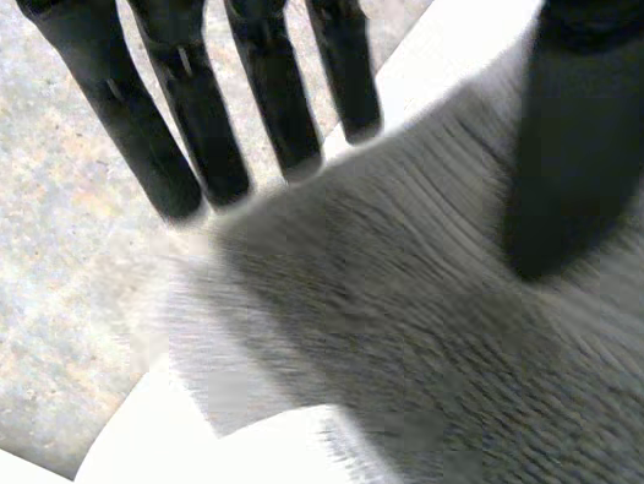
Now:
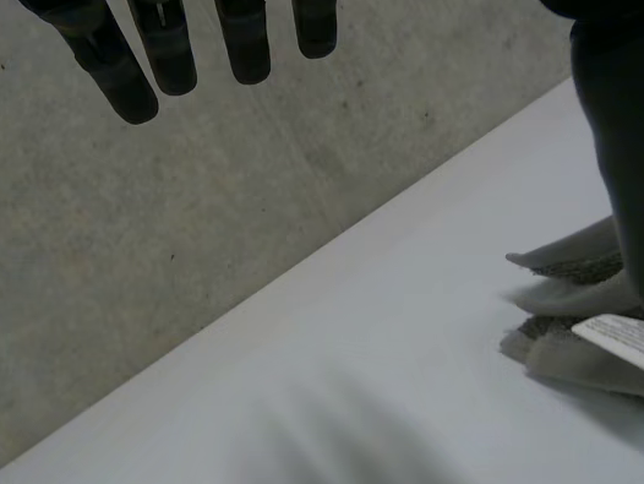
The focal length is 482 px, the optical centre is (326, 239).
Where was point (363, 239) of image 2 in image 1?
[406, 65]
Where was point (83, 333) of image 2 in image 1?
[136, 267]
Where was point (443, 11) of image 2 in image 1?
out of view
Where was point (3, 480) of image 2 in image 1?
[115, 430]
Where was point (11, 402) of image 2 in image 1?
[92, 356]
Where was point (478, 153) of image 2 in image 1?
out of view
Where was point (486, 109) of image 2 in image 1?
out of view
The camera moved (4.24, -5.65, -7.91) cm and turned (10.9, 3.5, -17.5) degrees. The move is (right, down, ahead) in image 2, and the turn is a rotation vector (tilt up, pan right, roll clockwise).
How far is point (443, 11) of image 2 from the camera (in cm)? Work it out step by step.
Match in image 1: out of view, so can't triangulate
Estimated depth ≈ 72.7 cm
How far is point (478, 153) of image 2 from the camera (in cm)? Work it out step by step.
Match in image 1: out of view, so can't triangulate
Estimated depth ≈ 69.0 cm
